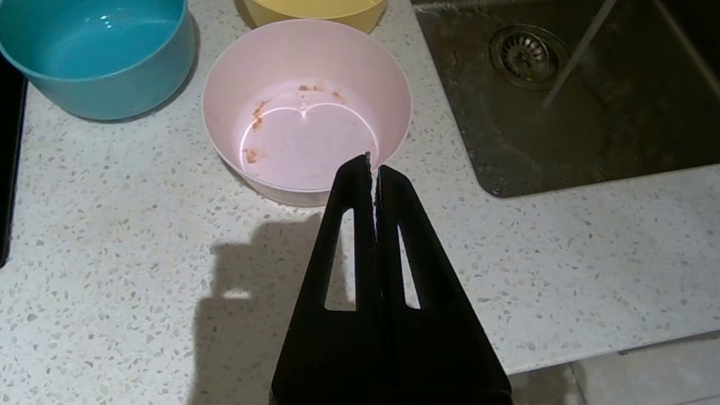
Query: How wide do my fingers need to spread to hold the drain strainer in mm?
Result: 103 mm
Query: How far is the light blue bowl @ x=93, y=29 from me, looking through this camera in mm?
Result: 332 mm
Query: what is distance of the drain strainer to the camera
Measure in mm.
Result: 658 mm
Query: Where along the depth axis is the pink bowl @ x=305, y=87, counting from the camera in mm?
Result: 319 mm
